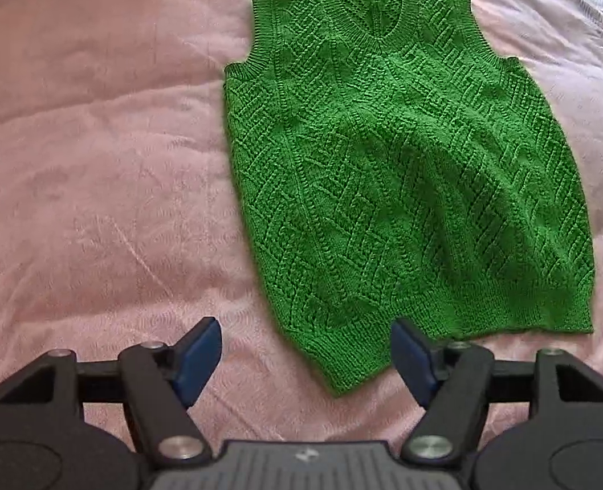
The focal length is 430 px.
[INFO] range delta the spot at column 565, row 40 minus the spot at column 373, row 363: 0.190 m
[INFO] depth of the spot at column 388, row 192: 0.389 m
[INFO] the spot at column 103, row 355 depth from viewpoint: 0.328 m
